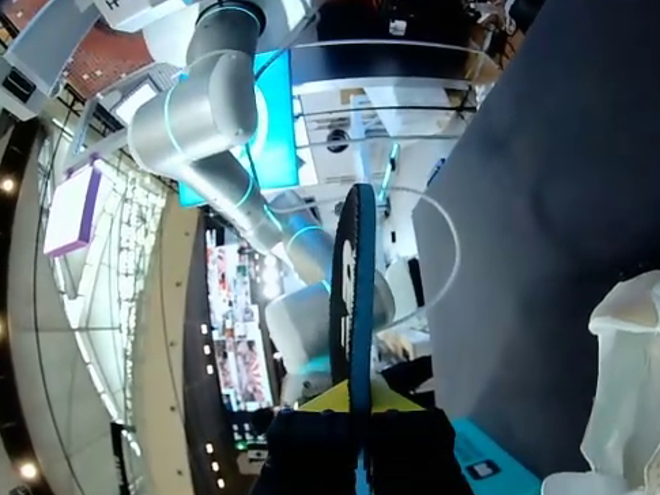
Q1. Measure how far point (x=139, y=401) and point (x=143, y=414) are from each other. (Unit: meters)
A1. 0.29 meters

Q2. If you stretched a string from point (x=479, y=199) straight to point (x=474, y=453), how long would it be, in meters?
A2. 0.50 meters

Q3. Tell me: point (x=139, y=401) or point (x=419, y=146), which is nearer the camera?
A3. Point (x=419, y=146)

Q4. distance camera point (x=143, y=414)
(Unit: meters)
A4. 4.74 meters

